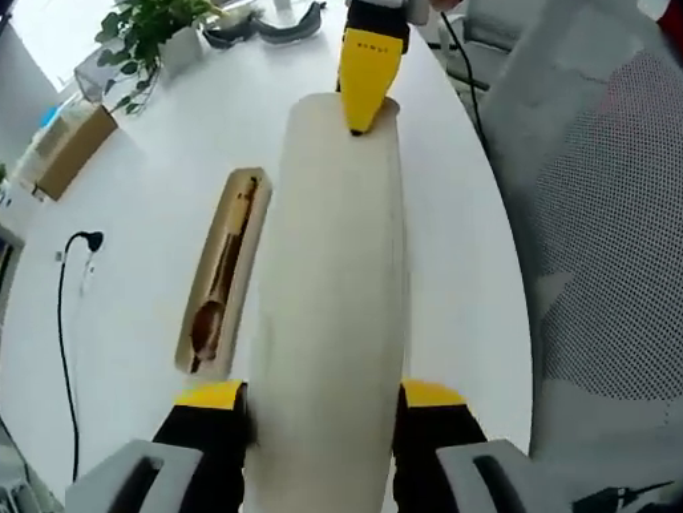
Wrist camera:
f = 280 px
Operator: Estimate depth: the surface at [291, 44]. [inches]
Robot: 21.0
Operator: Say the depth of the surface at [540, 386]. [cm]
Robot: 20.0
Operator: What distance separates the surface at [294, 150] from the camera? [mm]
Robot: 120
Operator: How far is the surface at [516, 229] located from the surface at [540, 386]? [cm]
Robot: 17.3
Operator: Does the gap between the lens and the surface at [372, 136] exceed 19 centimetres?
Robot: No.
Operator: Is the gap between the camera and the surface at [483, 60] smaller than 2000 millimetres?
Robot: Yes.
